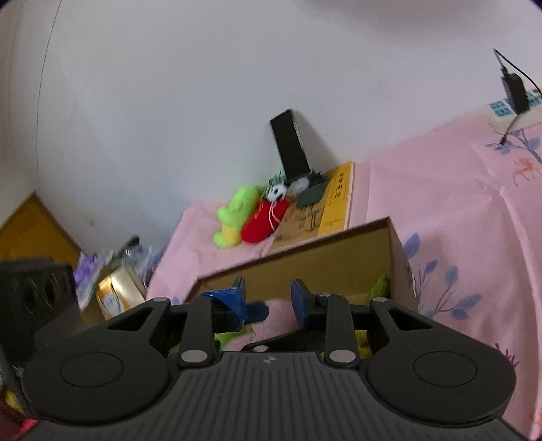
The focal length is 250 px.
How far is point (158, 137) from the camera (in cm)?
74.1
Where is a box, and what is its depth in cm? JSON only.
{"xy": [345, 264], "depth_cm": 28.1}
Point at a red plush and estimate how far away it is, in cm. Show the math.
Location: (262, 222)
Edge pixels: (249, 242), (277, 201)
Size in the image = sqrt((277 - 249)^2 + (242 - 201)^2) = 50 px
Physical size ≈ 12.1 cm
Depth = focal length * physical size / size in the image = 250 * 12.1 / 50 = 60.5 cm
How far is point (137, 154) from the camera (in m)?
0.824
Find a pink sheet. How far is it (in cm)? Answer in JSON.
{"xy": [463, 204], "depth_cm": 28.2}
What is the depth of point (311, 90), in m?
0.508
